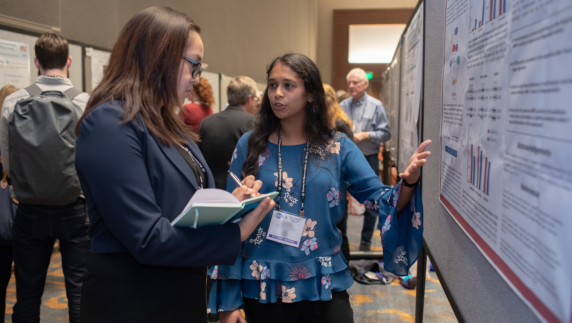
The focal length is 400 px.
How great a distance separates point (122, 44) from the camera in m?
1.00

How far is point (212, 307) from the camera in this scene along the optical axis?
1.37 m

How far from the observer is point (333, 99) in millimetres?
3311

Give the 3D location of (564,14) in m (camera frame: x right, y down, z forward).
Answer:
(0.35, -0.19, 0.50)

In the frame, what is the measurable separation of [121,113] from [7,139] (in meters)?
1.55

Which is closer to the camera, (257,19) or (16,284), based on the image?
(16,284)

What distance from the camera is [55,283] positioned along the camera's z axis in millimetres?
3295

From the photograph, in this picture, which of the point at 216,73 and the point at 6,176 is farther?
the point at 216,73

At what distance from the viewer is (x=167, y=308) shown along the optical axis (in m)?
1.02

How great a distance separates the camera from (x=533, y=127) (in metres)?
0.59

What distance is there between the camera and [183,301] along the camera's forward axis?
3.46ft

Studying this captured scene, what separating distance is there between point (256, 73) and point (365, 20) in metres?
5.43

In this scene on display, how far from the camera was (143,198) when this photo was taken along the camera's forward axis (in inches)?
34.7

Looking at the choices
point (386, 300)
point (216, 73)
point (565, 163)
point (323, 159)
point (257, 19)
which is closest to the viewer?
point (565, 163)

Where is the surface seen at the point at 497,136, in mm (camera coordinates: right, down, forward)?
(400, -48, 753)

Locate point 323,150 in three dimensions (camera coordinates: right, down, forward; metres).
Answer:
(0.14, -0.04, 1.47)

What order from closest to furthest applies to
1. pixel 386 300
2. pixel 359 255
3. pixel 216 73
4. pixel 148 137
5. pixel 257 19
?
pixel 148 137 < pixel 386 300 < pixel 359 255 < pixel 216 73 < pixel 257 19

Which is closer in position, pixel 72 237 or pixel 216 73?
pixel 72 237

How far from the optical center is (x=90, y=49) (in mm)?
3725

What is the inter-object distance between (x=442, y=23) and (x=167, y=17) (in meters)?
0.86

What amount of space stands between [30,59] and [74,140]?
68.6 inches

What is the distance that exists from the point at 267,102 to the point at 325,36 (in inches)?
463

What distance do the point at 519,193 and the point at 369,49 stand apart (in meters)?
12.0
